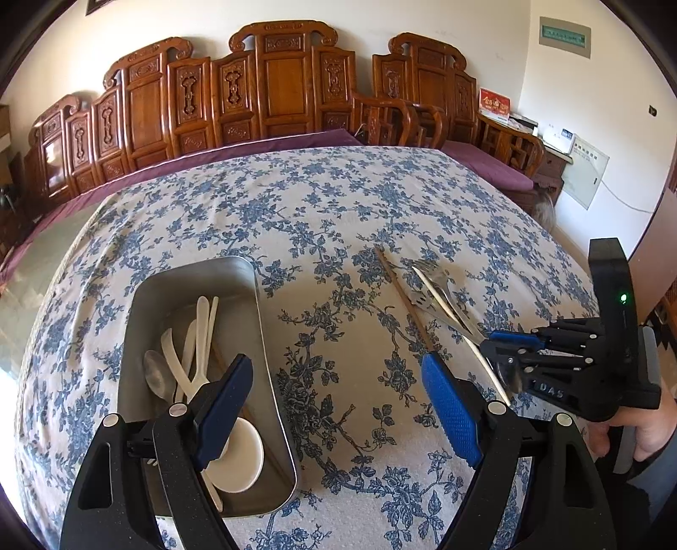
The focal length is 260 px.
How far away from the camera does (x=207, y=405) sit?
0.07 meters

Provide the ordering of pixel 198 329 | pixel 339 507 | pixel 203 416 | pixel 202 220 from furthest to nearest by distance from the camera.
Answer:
pixel 202 220
pixel 198 329
pixel 339 507
pixel 203 416

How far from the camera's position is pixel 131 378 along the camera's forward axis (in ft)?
0.48

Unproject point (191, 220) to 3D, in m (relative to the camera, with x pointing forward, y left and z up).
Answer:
(0.363, 0.236, 0.109)

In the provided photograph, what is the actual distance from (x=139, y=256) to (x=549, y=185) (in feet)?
6.32

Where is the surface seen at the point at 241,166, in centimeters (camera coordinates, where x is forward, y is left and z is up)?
(51.3, 21.8, 27.3)

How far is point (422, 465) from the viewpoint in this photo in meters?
0.16

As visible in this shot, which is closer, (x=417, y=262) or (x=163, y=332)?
(x=163, y=332)

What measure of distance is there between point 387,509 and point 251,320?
0.21m

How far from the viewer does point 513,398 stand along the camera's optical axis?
0.631 ft

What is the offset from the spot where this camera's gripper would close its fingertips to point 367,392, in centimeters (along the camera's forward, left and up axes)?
(7.1, -2.4, -5.1)

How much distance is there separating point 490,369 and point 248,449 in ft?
0.73

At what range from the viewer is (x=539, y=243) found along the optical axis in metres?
0.38

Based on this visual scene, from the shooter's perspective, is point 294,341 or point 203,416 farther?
point 294,341

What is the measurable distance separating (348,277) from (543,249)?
0.38 m

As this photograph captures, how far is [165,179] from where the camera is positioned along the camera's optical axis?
496mm

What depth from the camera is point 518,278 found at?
0.31 m

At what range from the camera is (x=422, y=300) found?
0.894ft

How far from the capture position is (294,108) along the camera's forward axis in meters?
1.02

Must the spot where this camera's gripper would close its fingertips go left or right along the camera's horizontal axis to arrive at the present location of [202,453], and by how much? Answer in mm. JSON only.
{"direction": "left", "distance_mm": 40}

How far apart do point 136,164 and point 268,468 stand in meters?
1.43

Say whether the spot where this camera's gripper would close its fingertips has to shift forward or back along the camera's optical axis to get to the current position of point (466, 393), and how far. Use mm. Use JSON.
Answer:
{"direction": "back", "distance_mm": 50}

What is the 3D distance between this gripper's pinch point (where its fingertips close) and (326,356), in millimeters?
97

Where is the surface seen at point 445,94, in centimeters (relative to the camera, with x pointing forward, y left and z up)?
(111.1, -62.7, 112.5)

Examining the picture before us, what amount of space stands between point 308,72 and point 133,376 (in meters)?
1.34

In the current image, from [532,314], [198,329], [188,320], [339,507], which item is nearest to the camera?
[339,507]

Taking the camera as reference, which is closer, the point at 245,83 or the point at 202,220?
the point at 202,220
